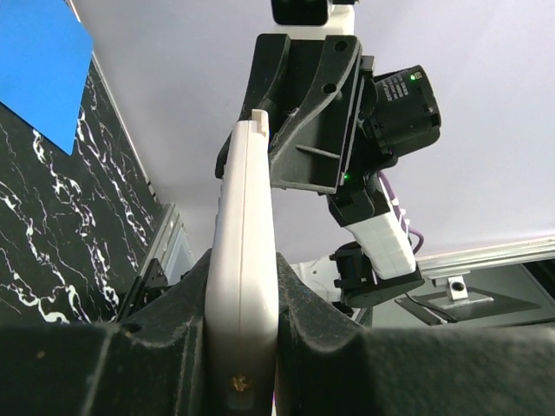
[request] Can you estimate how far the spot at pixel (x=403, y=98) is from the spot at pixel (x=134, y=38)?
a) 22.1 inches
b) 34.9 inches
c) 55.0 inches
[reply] a
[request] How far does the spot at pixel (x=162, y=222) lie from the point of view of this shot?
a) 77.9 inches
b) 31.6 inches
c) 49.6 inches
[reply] b
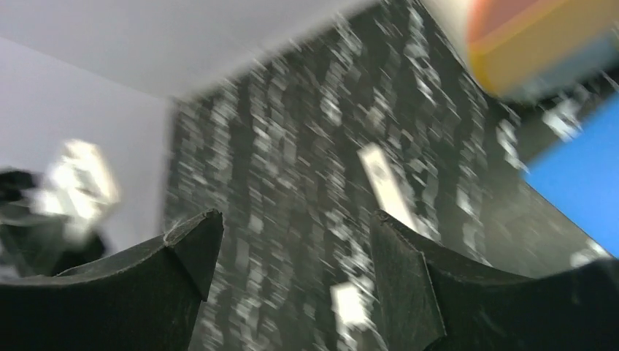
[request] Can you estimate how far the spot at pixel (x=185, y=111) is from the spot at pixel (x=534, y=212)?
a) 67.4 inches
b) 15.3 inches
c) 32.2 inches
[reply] c
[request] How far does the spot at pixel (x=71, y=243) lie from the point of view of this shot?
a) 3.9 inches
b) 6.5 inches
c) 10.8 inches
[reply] c
